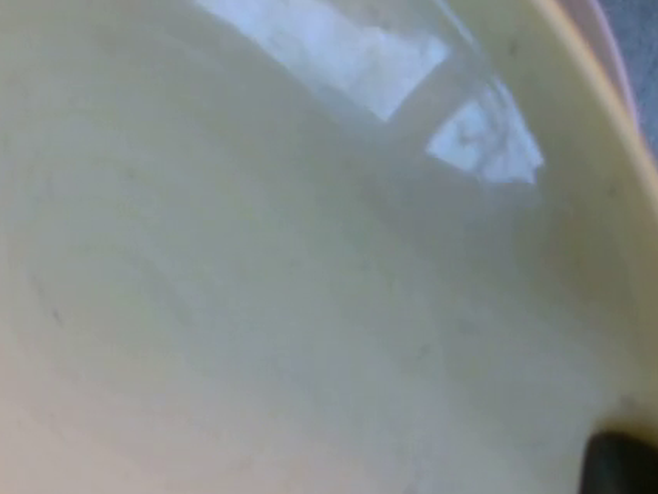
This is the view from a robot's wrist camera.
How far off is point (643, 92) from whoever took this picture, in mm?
235 millimeters
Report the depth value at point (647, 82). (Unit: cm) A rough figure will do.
23 centimeters
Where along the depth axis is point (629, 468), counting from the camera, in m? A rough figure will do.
0.10 meters
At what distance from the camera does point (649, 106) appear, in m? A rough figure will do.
0.23 meters
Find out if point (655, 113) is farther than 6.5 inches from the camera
yep
